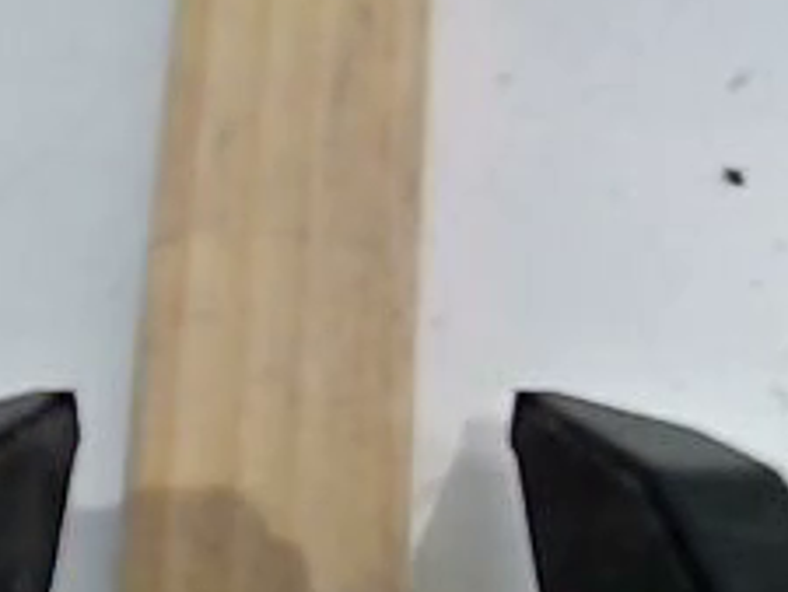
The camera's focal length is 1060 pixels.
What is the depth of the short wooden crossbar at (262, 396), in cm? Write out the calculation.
Real size ≈ 2.7 cm
Opposite edges: (135, 392), (412, 402)
Size in the image = √((412 - 135)² + (402 - 392)²) = 277 px
Distance from the camera = focal length × real size / size in the image = 1060 × 2.7 / 277 = 10.3 cm
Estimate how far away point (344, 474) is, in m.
0.10
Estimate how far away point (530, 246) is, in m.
0.12
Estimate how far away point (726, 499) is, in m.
0.07
